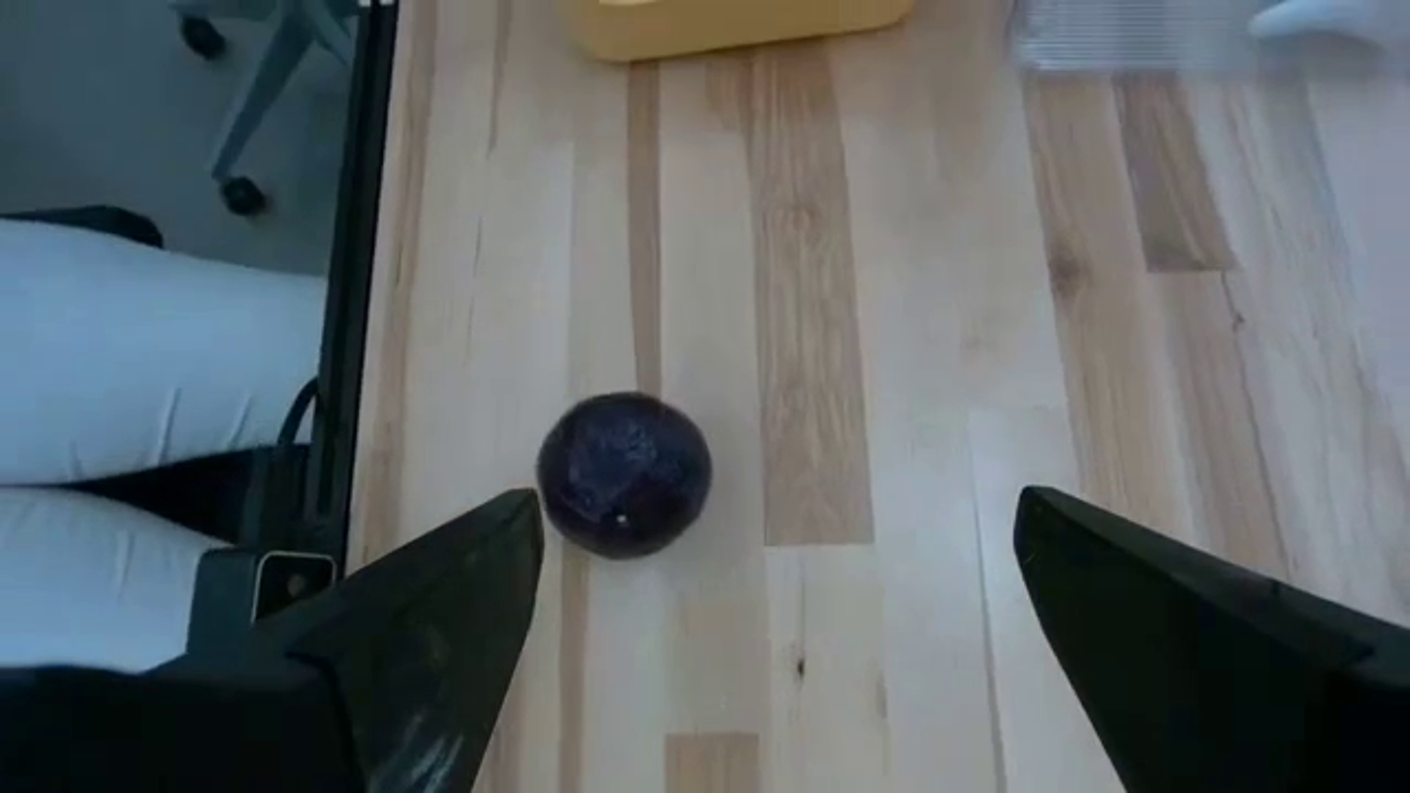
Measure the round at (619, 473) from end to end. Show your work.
True size: about 6.5 cm
Endpoints: (545, 436), (699, 513)
Size in the image = sqrt((699 - 545)^2 + (513 - 436)^2) = 172 px
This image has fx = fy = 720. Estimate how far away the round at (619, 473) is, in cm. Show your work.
Depth = focal length * true size / size in the image = 720 * 6.5 / 172 = 27.2 cm
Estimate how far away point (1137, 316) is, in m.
0.315
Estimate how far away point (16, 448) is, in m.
0.509
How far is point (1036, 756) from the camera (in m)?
0.276
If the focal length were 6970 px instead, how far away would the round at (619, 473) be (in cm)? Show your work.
Depth = focal length * true size / size in the image = 6970 * 6.5 / 172 = 263.4 cm
